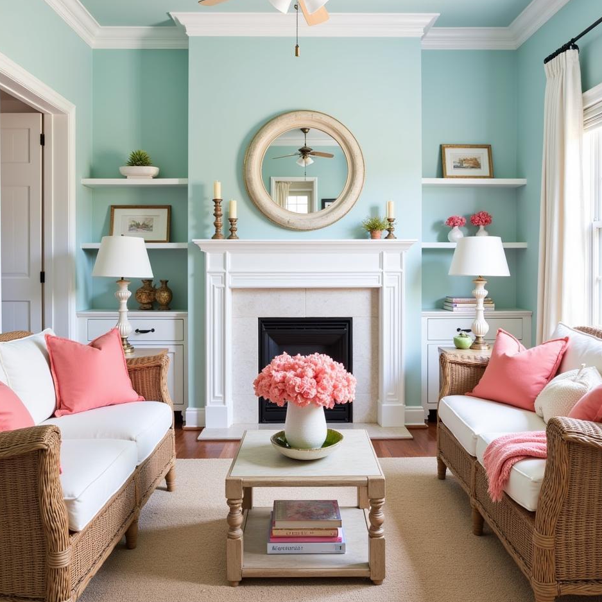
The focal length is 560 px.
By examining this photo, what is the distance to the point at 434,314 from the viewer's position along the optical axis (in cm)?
431

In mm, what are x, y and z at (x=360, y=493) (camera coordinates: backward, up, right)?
(-2677, -916, 282)

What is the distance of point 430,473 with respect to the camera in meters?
3.31

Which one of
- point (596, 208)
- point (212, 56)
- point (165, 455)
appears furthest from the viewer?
point (212, 56)

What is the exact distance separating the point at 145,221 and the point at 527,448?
3.41 m

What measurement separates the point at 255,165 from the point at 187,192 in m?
0.70

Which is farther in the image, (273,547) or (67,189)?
(67,189)

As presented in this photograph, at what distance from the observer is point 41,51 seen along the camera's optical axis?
353 cm

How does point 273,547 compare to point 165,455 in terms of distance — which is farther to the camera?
point 165,455

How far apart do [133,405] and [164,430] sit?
0.71ft

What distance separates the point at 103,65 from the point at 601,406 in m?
4.27

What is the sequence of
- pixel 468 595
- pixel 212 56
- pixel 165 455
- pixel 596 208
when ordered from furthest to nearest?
pixel 212 56, pixel 596 208, pixel 165 455, pixel 468 595

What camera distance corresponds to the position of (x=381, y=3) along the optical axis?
390 centimetres

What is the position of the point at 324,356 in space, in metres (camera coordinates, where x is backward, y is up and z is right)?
(-2.31, -0.23, 0.10)

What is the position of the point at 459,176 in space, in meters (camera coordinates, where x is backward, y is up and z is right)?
(-4.51, 1.01, 1.28)

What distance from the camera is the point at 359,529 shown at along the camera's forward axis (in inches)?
95.3

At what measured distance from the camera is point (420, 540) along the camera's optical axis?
2.50 meters

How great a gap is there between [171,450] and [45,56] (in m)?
2.62

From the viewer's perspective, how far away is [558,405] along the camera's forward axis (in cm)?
241

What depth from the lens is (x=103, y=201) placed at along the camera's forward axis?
14.9 feet

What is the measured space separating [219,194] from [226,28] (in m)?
1.23

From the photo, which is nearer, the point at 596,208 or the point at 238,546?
the point at 238,546

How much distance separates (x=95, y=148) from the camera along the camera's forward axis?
450cm
